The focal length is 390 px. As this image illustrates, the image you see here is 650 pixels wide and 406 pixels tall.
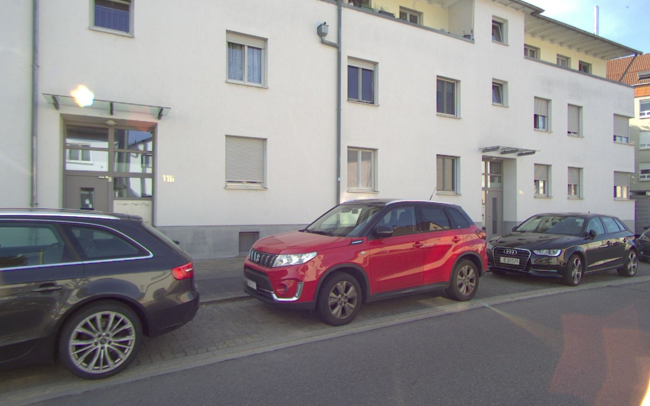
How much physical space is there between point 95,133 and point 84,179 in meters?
2.97

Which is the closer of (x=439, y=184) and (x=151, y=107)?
(x=151, y=107)

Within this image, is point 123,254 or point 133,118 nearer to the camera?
point 123,254

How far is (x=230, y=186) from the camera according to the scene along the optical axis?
34.0 feet

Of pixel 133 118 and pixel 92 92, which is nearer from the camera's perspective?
pixel 92 92

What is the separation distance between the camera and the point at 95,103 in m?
8.76

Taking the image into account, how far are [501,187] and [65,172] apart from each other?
15648 mm

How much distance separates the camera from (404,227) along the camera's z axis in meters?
5.92

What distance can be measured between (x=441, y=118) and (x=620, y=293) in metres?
8.58

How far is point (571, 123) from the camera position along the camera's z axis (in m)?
18.6

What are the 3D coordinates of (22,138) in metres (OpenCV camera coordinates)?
(-6.54, -1.33, 8.11)

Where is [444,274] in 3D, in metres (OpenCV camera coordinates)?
(1.86, 1.08, 6.15)

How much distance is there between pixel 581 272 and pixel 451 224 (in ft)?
16.0

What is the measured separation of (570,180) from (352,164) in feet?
40.5

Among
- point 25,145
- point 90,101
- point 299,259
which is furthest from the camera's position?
point 90,101

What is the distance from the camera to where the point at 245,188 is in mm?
10592

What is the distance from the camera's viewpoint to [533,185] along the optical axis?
1718 cm

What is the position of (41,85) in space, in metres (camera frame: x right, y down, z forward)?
(-6.23, -2.48, 8.29)

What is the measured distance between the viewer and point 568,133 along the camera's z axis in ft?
59.3

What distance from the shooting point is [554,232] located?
8264mm

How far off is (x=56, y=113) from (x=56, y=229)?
6.85 metres

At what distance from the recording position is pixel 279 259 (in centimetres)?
505

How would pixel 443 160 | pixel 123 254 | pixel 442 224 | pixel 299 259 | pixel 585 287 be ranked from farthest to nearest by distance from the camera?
pixel 443 160, pixel 585 287, pixel 442 224, pixel 299 259, pixel 123 254
